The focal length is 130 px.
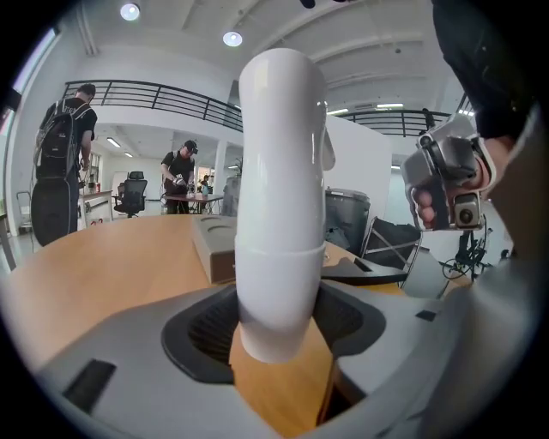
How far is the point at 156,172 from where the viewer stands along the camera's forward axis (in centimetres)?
727.3

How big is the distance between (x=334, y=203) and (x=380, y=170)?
5.053 ft

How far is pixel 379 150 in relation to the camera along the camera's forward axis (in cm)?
206.6

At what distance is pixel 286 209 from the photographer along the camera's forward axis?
3.63 inches

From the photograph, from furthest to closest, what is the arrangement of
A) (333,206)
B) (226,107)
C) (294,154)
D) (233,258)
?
(226,107), (333,206), (233,258), (294,154)

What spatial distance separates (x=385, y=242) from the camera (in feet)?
4.352

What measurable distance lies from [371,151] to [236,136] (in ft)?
16.478

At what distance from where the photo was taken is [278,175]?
0.090m

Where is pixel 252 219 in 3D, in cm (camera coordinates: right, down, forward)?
(-1.6, 0.3, 9.6)

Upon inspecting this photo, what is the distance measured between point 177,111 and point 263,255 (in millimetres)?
6070

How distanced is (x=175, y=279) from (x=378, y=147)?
3.420m

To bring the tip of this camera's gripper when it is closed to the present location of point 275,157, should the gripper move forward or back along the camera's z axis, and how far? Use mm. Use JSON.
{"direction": "back", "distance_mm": 20}

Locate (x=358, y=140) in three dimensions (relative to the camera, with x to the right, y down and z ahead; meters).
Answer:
(1.880, -1.692, 2.333)

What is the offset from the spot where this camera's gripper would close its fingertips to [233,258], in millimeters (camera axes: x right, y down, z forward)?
(-103, 48, 182)

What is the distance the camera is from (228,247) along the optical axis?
11.67 inches

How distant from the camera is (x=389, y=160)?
77.61 inches

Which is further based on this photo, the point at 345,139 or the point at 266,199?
the point at 345,139

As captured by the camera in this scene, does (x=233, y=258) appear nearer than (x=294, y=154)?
No

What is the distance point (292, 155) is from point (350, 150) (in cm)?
329.1

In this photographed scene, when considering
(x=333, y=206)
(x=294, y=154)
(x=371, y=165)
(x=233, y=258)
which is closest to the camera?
(x=294, y=154)

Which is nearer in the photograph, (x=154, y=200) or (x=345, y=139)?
(x=345, y=139)

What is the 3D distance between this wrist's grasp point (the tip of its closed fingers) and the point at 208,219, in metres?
0.460

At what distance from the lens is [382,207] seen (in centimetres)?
216.4

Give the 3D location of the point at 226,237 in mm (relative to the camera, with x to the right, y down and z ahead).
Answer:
(-130, 61, 345)

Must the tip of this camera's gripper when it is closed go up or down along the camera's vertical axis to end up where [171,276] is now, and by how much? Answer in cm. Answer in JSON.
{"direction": "down", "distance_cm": 9.9}

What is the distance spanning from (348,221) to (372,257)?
1.923ft

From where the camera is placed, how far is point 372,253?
140.6cm
